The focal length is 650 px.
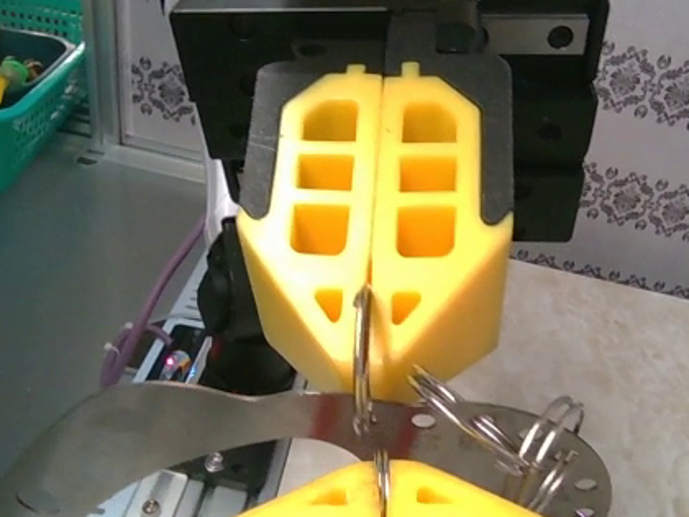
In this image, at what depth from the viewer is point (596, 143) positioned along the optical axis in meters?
0.70

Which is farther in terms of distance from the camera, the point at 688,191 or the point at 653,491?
the point at 688,191

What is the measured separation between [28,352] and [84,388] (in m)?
0.06

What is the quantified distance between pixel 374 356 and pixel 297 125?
50mm

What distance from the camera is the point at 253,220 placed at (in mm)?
118

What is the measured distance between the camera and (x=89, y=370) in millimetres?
502

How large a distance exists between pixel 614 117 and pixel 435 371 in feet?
2.13

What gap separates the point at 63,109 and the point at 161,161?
125mm

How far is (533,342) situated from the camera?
0.61 metres

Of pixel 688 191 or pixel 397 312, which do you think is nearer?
pixel 397 312

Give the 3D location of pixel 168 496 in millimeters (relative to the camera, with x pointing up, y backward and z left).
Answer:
(-155, -428, 115)

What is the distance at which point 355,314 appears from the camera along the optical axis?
0.350 feet

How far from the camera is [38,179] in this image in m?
0.68

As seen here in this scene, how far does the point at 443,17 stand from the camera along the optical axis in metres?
0.14

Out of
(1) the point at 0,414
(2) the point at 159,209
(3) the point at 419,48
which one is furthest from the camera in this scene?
(2) the point at 159,209

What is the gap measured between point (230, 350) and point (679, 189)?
545mm

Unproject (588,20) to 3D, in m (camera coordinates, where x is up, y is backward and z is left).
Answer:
(0.055, -0.146, -0.057)

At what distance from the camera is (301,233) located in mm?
121

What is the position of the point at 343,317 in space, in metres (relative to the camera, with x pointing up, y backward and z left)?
(-0.010, -0.107, 0.000)

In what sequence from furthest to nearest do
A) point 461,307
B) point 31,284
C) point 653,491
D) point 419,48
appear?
point 31,284, point 653,491, point 419,48, point 461,307

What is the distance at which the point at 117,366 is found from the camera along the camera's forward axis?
502 mm

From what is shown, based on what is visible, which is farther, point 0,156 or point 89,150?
point 89,150

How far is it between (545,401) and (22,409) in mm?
411
